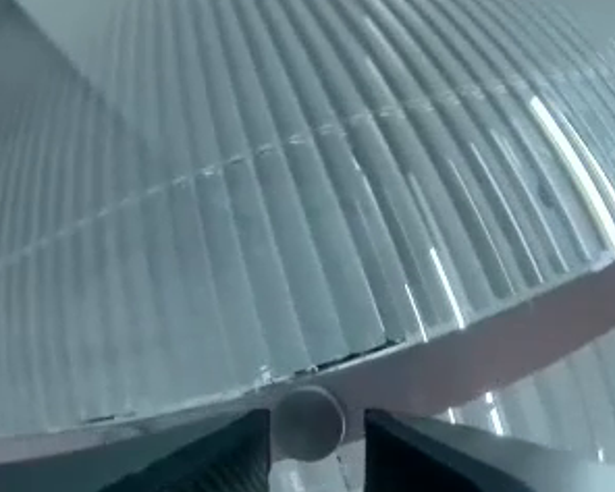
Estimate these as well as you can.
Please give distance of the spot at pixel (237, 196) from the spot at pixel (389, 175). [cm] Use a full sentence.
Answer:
Between the spot at pixel (237, 196) and the spot at pixel (389, 175), the distance is 10.1 cm.
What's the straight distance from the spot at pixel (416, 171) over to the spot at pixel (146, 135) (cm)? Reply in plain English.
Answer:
Straight-line distance, the spot at pixel (416, 171) to the spot at pixel (146, 135): 21.7 cm.
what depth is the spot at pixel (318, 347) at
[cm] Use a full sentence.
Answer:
From the viewpoint of this photo, the spot at pixel (318, 347) is 16.4 cm away.
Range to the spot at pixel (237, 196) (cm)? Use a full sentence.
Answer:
Measured from the camera, the spot at pixel (237, 196) is 20.9 cm away.
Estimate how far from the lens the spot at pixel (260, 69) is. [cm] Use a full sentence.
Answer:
In this image, the depth of the spot at pixel (260, 69) is roughly 25.1 cm.
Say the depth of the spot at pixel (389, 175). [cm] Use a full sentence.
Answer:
The camera sees the spot at pixel (389, 175) at a depth of 19.8 cm.
